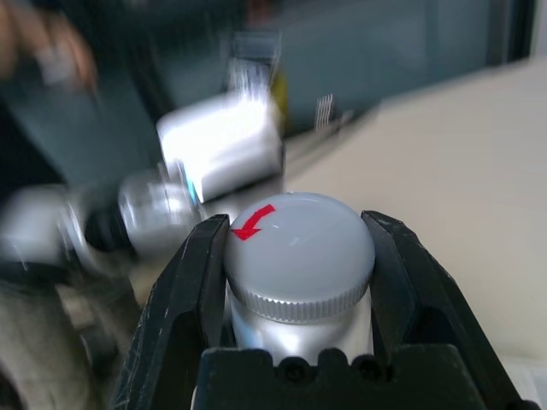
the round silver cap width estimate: 5 cm.
